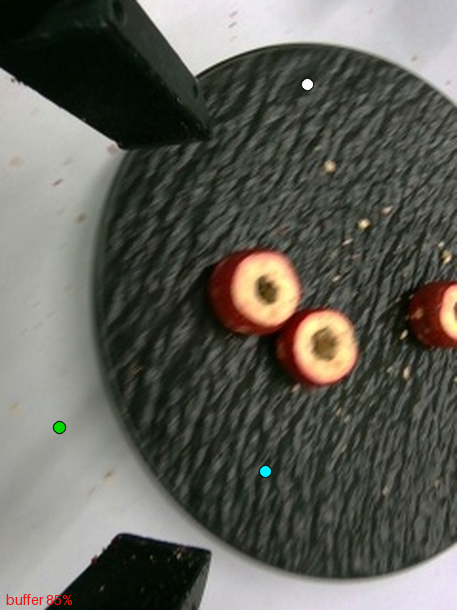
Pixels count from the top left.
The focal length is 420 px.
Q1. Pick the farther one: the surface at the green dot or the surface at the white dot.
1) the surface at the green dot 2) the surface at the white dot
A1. 2

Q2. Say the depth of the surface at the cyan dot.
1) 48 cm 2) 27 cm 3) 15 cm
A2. 3

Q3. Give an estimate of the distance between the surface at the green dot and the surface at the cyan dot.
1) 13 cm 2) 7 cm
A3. 2

